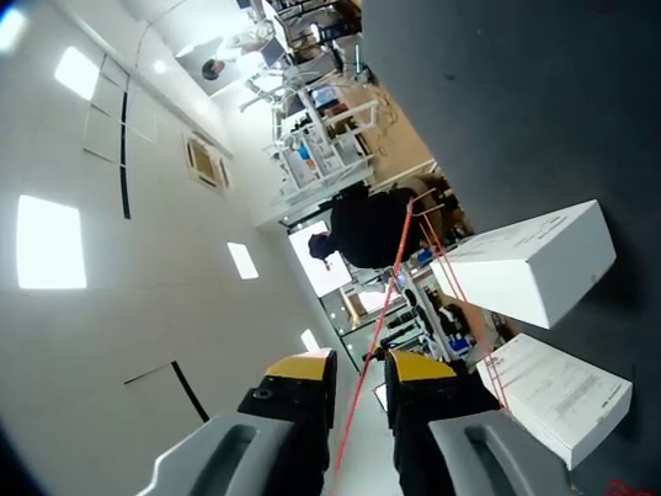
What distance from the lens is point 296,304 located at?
5.19 metres

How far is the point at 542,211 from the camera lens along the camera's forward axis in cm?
21.9

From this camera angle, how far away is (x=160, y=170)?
2.50 metres

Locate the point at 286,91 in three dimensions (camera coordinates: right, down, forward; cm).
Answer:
(-50.1, -159.8, 231.0)

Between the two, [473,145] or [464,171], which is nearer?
[473,145]

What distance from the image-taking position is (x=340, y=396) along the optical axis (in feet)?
15.12

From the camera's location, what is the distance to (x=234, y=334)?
272.5 centimetres

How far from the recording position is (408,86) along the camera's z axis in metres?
0.38

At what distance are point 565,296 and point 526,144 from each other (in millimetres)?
163

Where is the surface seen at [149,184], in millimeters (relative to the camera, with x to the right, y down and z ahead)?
(-1966, -651, 2229)

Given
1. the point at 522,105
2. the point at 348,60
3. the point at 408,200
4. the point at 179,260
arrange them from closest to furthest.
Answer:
the point at 522,105
the point at 408,200
the point at 348,60
the point at 179,260

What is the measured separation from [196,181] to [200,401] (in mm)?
2869

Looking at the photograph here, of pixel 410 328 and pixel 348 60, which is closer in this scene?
pixel 348 60

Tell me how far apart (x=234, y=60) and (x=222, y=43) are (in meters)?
0.27

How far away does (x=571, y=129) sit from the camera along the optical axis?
0.421 feet

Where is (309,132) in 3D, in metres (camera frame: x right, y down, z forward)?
(-0.445, -2.214, 4.649)

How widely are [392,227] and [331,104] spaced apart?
4.24 m

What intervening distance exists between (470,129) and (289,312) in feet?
15.46

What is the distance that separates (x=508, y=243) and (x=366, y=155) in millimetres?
4538

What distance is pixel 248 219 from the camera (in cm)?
474.0

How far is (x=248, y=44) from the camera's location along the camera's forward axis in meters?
1.98

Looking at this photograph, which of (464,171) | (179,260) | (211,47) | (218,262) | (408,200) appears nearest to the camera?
(464,171)

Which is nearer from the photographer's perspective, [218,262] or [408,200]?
[408,200]
